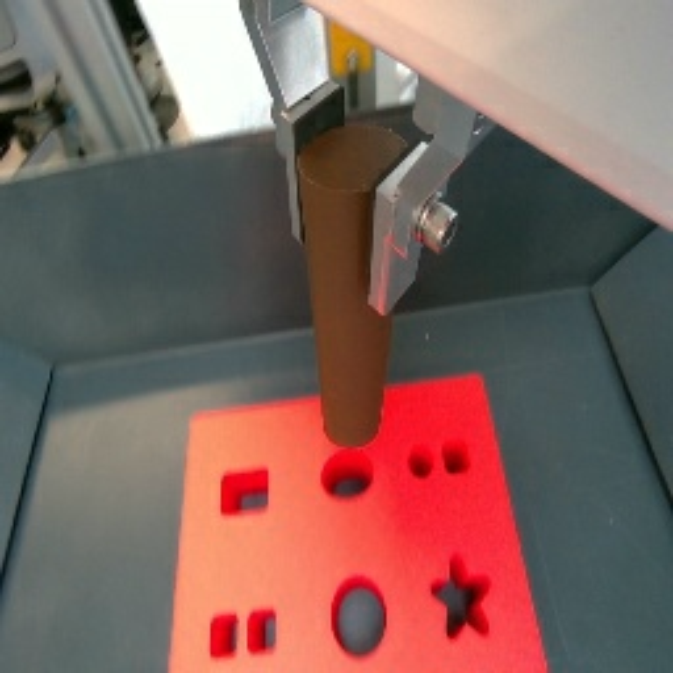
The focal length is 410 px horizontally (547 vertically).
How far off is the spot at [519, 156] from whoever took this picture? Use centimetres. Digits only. 31.0
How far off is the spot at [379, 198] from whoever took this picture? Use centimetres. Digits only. 11.2
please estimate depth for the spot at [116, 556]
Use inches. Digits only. 13.1
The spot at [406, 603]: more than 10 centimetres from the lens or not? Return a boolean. true
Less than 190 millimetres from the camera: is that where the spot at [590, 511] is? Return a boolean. false
